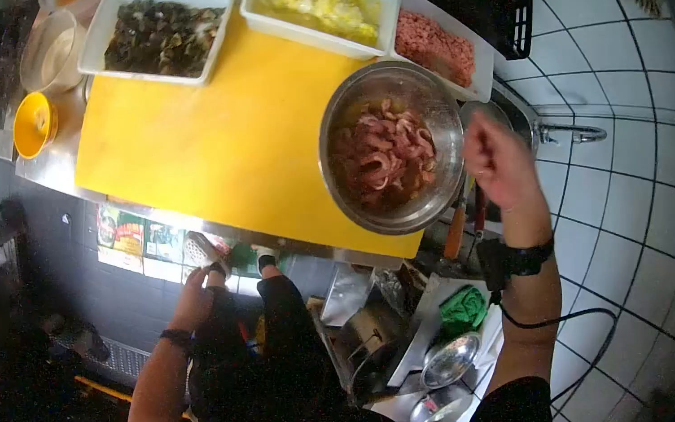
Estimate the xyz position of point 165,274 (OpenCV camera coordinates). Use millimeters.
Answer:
(-759, 293, 1038)

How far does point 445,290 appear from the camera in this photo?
0.57m

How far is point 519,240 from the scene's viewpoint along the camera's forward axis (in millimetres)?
301

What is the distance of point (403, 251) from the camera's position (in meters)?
0.48

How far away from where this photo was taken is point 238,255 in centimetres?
112.3

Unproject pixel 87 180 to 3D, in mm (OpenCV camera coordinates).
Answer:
(-386, -43, 296)

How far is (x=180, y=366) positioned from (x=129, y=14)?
24.12 inches

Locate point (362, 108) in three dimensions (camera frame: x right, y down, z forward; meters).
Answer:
(0.040, -0.153, 0.394)

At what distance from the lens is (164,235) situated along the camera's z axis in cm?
100.5

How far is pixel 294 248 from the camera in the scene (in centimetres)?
115.5

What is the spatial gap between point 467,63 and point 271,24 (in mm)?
349

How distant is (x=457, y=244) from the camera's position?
1.539ft

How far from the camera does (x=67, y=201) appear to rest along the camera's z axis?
0.81m

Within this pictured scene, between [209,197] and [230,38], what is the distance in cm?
23.5

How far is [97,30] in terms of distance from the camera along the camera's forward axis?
20.2 cm

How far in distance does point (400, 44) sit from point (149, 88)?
386mm

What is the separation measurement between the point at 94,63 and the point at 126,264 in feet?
3.48
